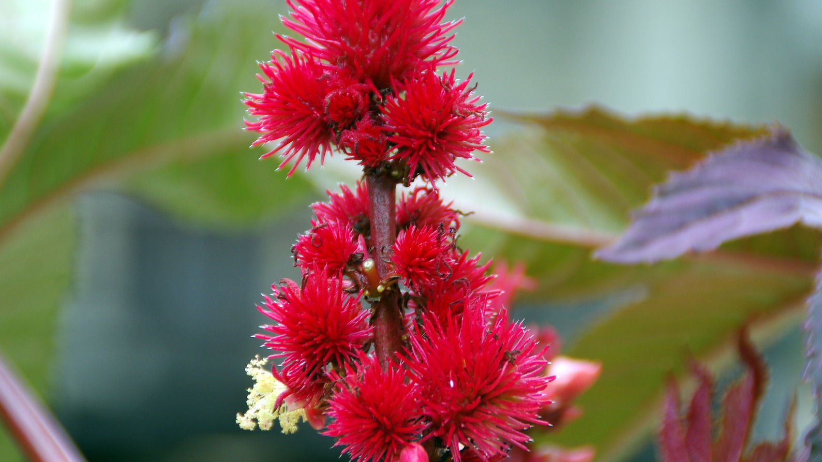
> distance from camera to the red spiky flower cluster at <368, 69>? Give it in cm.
15.6 cm
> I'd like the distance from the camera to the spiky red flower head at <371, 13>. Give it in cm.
15.4 cm
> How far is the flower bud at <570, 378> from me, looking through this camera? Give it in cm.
20.5 cm
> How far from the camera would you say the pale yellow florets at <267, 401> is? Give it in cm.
15.7 cm
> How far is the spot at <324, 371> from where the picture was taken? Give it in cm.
15.5 cm
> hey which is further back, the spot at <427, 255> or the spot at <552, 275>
the spot at <552, 275>
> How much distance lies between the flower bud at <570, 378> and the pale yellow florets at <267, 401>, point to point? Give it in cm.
6.5 cm
